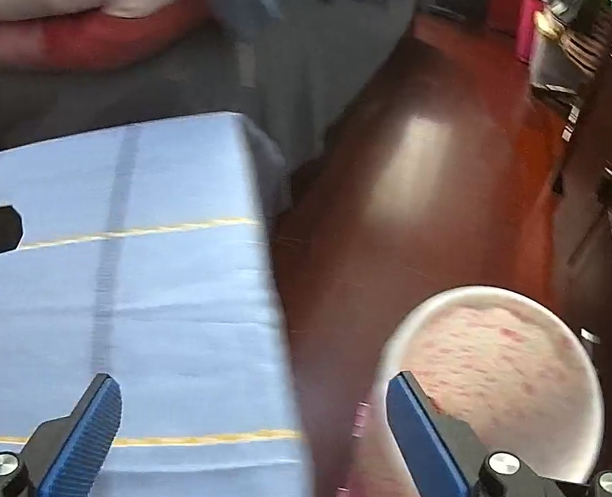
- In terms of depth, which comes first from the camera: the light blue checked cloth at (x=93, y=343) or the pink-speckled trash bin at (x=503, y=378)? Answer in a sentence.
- Of the light blue checked cloth at (x=93, y=343) and the pink-speckled trash bin at (x=503, y=378), nearest the camera position is the light blue checked cloth.
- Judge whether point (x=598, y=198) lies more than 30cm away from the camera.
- yes
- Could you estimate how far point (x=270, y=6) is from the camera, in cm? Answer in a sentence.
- Looking through the camera, point (x=270, y=6) is about 42.8cm away.
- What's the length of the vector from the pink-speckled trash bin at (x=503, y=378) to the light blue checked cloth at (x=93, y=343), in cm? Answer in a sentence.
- A string stretched from the pink-speckled trash bin at (x=503, y=378) to the light blue checked cloth at (x=93, y=343) would measure 42.6cm.
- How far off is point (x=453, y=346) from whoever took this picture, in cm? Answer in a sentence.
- The estimated depth of point (x=453, y=346) from the camera is 43.2cm.
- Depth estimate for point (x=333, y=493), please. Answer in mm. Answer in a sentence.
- Point (x=333, y=493) has a depth from the camera of 604mm.
